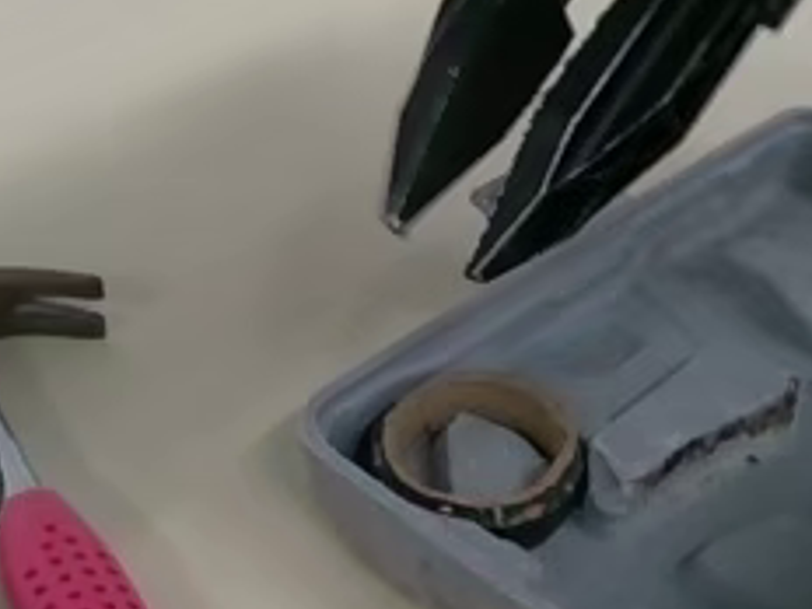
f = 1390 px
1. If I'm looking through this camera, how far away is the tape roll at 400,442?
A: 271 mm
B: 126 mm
A
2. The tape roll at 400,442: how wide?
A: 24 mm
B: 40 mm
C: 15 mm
B
